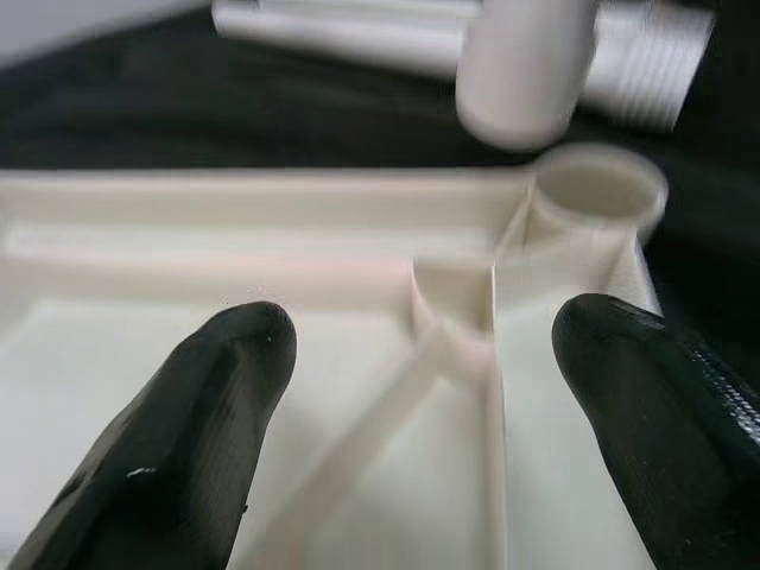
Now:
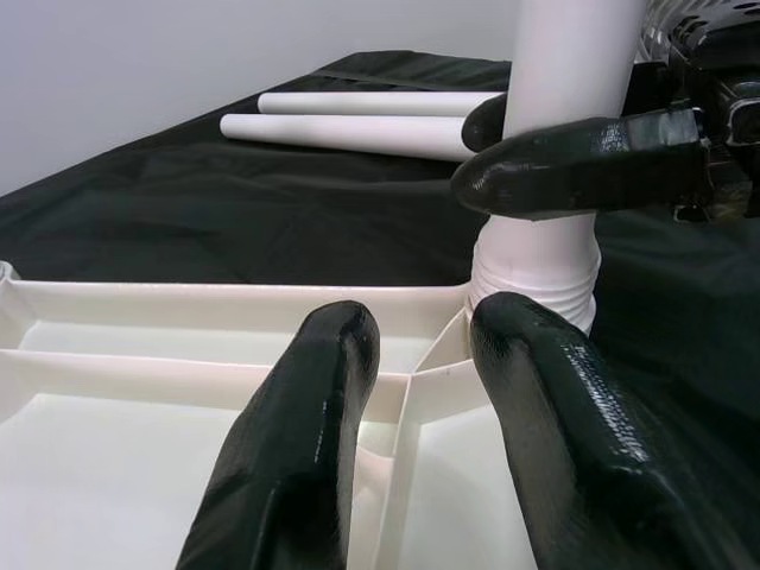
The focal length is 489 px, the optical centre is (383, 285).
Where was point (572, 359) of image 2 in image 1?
on the gripper
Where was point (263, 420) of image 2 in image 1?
on the gripper
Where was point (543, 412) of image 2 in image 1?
on the gripper
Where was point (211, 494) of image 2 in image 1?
on the gripper
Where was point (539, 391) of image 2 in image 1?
on the gripper
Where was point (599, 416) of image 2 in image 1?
on the gripper
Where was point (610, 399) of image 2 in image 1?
on the gripper
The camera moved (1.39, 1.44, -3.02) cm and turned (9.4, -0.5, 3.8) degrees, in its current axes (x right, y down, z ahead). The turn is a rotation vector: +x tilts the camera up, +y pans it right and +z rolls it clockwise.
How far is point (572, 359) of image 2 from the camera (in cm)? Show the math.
In image 1: it moves with the camera, so can't triangulate
Depth by eye ≈ 6.9 cm
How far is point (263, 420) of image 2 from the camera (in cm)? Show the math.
In image 1: it moves with the camera, so can't triangulate
Depth by eye ≈ 6.3 cm
